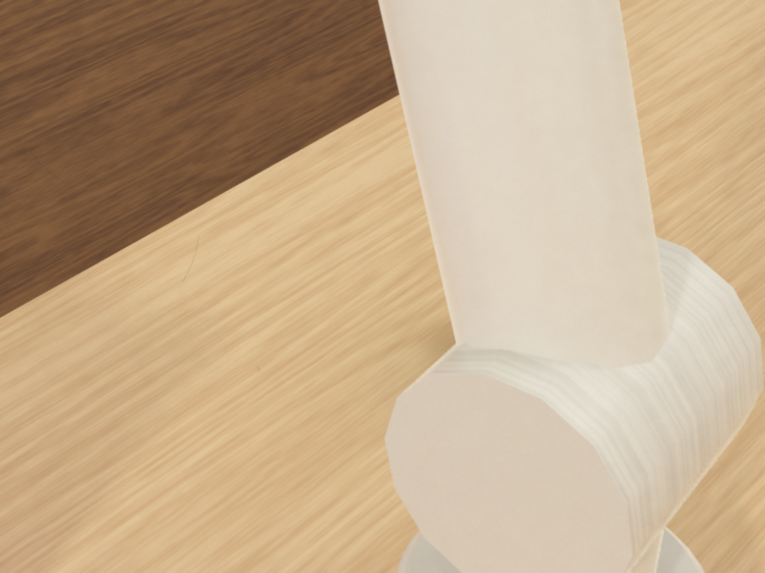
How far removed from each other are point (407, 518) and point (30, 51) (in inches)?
19.81

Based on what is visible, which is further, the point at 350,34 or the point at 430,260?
the point at 350,34

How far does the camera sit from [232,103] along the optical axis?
1.071m

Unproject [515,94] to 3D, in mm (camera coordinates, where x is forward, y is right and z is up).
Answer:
(333, 29, 43)

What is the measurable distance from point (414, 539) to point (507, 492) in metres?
0.091

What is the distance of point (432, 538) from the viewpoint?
0.400 m

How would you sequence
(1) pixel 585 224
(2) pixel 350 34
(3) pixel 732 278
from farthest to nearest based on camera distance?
1. (2) pixel 350 34
2. (3) pixel 732 278
3. (1) pixel 585 224

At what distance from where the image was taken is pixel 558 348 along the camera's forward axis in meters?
0.361

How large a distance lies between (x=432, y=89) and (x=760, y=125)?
43.2cm

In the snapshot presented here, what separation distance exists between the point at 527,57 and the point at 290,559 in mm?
225

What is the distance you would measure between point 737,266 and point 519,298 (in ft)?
0.995

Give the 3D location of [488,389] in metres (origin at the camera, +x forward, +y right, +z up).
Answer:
(0.360, 0.025, -0.025)

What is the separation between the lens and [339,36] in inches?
44.77

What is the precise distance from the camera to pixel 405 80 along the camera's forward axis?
350 mm

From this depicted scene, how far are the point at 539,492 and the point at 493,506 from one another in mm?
17

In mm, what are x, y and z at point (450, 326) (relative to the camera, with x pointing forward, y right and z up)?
(599, 27, -16)

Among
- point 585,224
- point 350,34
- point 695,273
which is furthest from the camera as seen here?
point 350,34

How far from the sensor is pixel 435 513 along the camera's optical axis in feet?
1.294

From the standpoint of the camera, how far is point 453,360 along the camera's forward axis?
0.372 metres

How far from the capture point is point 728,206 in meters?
0.675

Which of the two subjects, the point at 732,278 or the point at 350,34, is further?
the point at 350,34

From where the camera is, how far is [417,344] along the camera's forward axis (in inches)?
23.18
